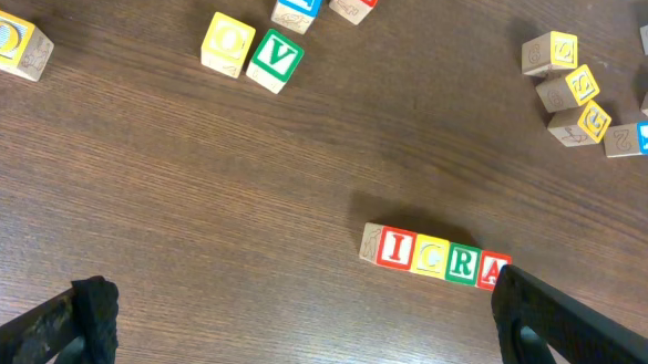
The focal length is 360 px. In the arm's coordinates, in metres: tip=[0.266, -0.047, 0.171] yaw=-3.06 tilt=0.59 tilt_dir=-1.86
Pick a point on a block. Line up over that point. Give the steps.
Block: pixel (3, 40)
Where the gripper would land: (234, 233)
Offset right in the image ≈ -0.145 m
Offset up in the image ≈ 0.119 m
Image right, in the arm's axes = (cos(yaw), sin(yaw)) = (cos(-3.06), sin(-3.06)) = (-0.997, -0.082)
Image up, in the arm's axes = (-sin(yaw), cos(yaw)) = (0.082, -0.997)
Move = offset right × image right + offset up × image up = -0.145 × (-0.997, -0.082) + 0.119 × (0.082, -0.997) = (0.154, -0.107) m
Goal = tip + move = (0.266, -0.047) + (0.154, -0.107) = (0.420, -0.154) m
Length of the move = √(0.154² + (-0.107)²) = 0.188 m
Lined up before the move (within 0.02 m)? 0.188 ≥ 0.02, so no
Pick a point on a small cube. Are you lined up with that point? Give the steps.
Small cube: pixel (230, 34)
Where the gripper would land: (234, 233)
Offset right in the image ≈ -0.010 m
Offset up in the image ≈ 0.139 m
Image right, in the arm's axes = (cos(yaw), sin(yaw)) = (cos(-3.06), sin(-3.06)) = (-0.997, -0.082)
Image up, in the arm's axes = (-sin(yaw), cos(yaw)) = (0.082, -0.997)
Move = offset right × image right + offset up × image up = -0.010 × (-0.997, -0.082) + 0.139 × (0.082, -0.997) = (0.021, -0.138) m
Goal = tip + move = (0.266, -0.047) + (0.021, -0.138) = (0.287, -0.185) m
Length of the move = √(0.021² + (-0.138)²) = 0.140 m
Lined up (within 0.02 m)? 0.140 ≥ 0.02, so no
